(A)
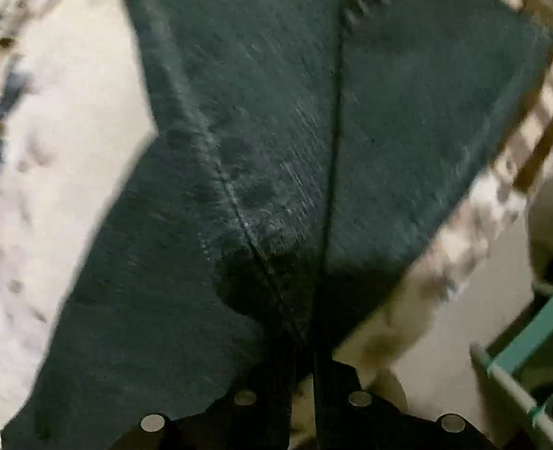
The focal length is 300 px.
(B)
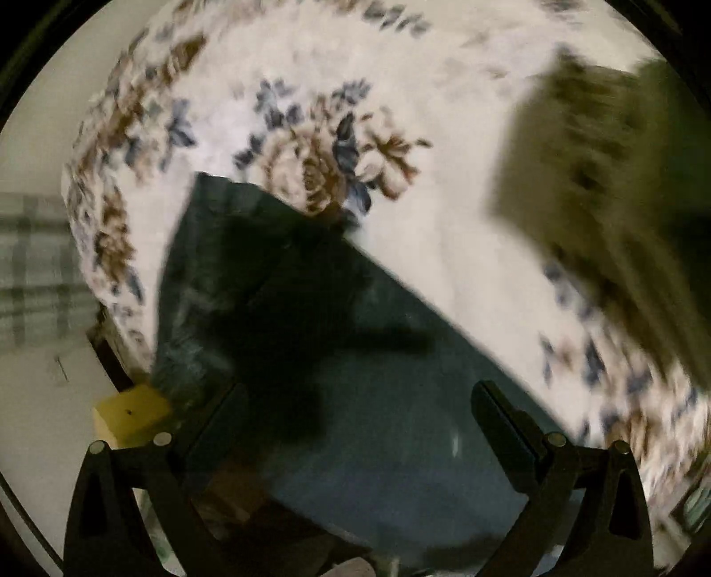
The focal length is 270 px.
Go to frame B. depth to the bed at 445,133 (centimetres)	19
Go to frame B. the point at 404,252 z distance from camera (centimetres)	20
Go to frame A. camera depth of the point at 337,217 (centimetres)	10
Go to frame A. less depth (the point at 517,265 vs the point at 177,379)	point at 177,379
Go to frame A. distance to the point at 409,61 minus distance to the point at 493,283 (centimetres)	-40
